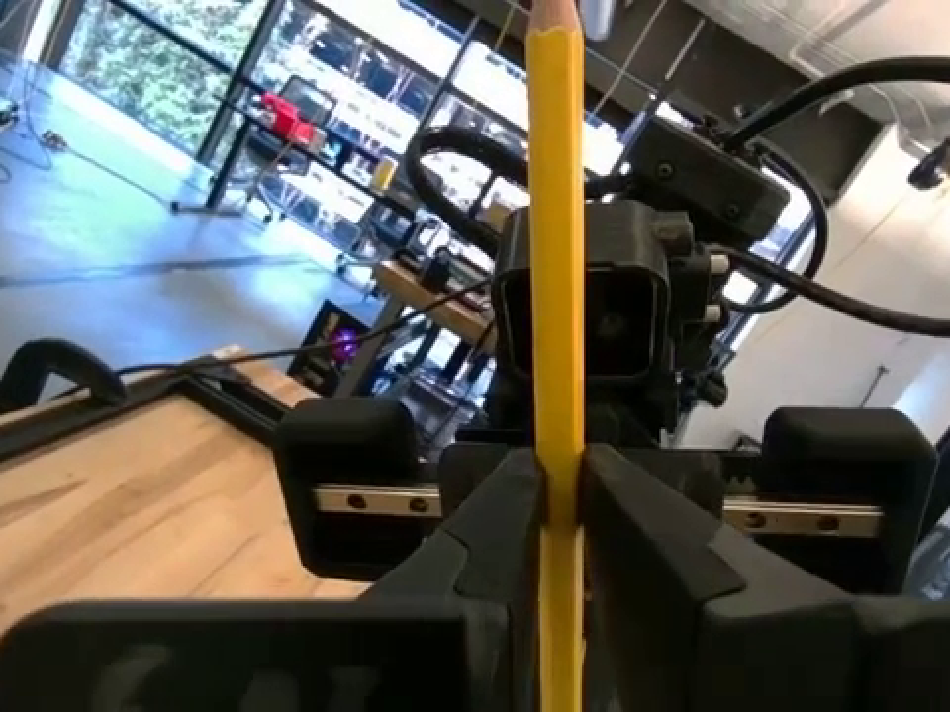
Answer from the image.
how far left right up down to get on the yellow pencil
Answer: 0.2 centimetres left and 6.7 centimetres up.
